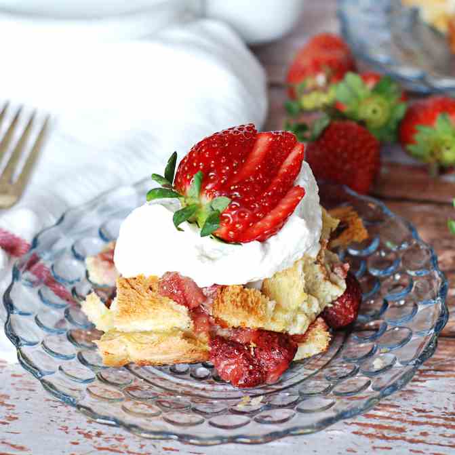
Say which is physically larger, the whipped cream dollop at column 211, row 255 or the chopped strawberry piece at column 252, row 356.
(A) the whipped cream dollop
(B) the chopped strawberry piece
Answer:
A
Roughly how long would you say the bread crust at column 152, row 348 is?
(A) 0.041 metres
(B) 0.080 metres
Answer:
A
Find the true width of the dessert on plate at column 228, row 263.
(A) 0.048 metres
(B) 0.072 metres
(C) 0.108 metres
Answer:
C
